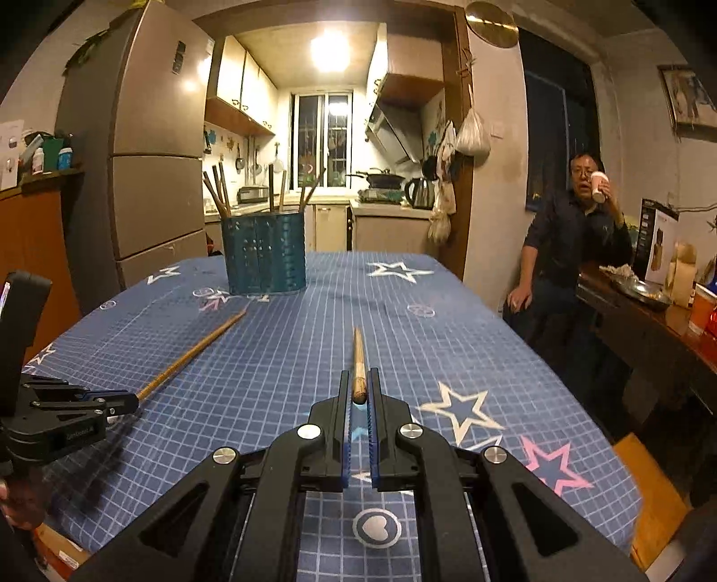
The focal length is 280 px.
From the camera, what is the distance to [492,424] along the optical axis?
19.6cm

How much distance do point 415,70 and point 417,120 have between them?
67.9 centimetres

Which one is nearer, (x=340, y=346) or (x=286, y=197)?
(x=340, y=346)

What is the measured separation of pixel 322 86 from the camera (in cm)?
267.0

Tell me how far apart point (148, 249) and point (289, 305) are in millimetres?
752

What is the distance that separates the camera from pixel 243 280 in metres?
0.453

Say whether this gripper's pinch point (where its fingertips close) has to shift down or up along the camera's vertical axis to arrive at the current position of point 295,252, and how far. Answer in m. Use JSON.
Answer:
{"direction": "up", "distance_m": 0.125}

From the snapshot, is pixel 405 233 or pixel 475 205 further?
pixel 405 233

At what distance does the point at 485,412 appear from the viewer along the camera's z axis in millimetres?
210

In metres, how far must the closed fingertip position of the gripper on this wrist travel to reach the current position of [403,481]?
0.069

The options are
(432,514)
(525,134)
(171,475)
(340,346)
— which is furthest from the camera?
(525,134)

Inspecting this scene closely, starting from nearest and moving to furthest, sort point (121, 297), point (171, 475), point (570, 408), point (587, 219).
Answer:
point (171, 475) → point (570, 408) → point (121, 297) → point (587, 219)

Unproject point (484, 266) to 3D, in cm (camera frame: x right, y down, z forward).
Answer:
(69.4, -21.3, 139.3)

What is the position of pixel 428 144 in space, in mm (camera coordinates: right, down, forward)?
(533, -1209, 1784)

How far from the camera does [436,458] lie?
0.204 feet

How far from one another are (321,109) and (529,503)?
3.864 metres

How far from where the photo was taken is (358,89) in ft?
8.862

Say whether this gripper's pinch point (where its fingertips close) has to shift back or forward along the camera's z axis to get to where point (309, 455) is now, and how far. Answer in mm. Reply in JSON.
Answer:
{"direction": "back", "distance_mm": 61}

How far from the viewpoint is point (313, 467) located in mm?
64

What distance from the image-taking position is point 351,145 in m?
3.117

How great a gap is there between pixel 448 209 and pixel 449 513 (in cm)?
147.4

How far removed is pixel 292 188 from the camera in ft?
10.735

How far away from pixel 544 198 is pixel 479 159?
0.391 meters

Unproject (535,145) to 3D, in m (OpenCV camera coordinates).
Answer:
(1.030, -0.924, 1.147)

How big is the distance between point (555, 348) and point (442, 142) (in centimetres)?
126.5

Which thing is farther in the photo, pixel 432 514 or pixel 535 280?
pixel 535 280

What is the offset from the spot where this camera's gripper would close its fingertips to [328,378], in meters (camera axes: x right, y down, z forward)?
(-0.029, 0.035, 0.131)
